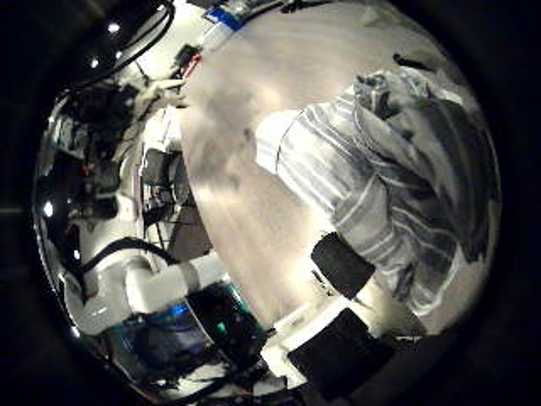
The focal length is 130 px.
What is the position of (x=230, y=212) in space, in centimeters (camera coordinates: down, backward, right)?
(2.6, -26.0, -7.3)

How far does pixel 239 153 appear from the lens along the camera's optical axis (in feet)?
0.805

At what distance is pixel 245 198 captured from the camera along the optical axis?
23.6 cm

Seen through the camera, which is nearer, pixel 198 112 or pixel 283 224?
pixel 283 224

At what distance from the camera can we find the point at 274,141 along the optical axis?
0.136 meters

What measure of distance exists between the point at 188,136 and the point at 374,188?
54.2 centimetres

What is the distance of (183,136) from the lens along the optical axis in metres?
0.432

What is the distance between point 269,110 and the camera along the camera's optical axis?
0.668 feet

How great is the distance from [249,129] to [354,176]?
8.15 inches

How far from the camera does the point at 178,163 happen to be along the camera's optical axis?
4.165 feet

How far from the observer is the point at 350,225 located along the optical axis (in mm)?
103

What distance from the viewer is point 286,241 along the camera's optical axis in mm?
191

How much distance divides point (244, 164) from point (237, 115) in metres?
0.124

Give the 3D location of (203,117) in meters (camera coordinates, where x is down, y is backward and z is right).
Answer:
(-0.263, -0.339, -0.199)

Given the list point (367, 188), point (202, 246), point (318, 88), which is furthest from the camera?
point (202, 246)

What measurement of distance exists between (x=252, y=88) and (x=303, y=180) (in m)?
0.257

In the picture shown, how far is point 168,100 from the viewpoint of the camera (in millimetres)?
125

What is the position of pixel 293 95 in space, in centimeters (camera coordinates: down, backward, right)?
(-17.8, -17.7, 4.7)

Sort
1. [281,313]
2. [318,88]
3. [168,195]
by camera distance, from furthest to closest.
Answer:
[168,195], [281,313], [318,88]

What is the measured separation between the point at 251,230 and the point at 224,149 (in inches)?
7.47

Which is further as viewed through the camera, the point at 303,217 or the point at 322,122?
the point at 303,217

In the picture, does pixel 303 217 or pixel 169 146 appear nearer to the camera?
pixel 303 217

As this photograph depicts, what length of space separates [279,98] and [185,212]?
257.2 cm
